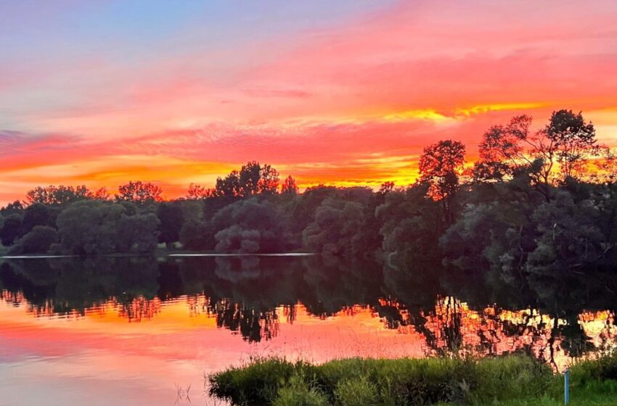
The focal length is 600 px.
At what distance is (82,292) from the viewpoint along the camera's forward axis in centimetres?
5622

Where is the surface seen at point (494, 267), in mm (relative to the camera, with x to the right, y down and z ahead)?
(20830, 7187, 67188)

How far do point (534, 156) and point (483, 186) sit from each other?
6118 millimetres

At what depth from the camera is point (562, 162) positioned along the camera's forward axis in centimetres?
6309

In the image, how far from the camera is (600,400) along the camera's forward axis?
12.6 metres

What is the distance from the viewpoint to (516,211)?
2530 inches

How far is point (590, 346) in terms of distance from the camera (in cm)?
2438

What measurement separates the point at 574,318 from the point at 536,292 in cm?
1313

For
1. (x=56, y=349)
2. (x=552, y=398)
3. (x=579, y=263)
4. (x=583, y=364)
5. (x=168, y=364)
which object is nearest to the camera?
(x=552, y=398)

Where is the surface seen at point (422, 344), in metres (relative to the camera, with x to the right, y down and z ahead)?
(4.99, 6.16, 26.20)

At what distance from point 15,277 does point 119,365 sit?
199ft

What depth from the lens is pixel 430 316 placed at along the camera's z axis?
116 feet

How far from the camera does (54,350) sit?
28641 millimetres

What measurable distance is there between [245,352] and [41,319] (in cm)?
2008

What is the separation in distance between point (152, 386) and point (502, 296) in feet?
98.5

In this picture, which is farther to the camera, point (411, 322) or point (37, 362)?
point (411, 322)

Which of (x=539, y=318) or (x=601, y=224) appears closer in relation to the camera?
(x=539, y=318)

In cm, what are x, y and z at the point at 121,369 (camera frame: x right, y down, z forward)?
(-743, 662, 2386)

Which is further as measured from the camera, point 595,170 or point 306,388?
point 595,170

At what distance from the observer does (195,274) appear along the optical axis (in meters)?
74.1

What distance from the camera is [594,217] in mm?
59719

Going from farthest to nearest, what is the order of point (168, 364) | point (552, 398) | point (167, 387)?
1. point (168, 364)
2. point (167, 387)
3. point (552, 398)

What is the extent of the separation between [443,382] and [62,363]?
1721cm
